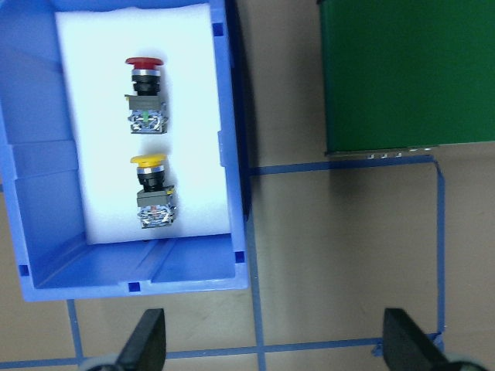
What is the two-direction offset between the gripper axis and the white foam? (Unit: meters) No need to be exact.
Answer:
left 0.18, then up 0.19
How far does the arm still need to advance before the fingertips are even with the white foam? (Unit: meters) No need to be exact. Number only.
Answer:
0.25
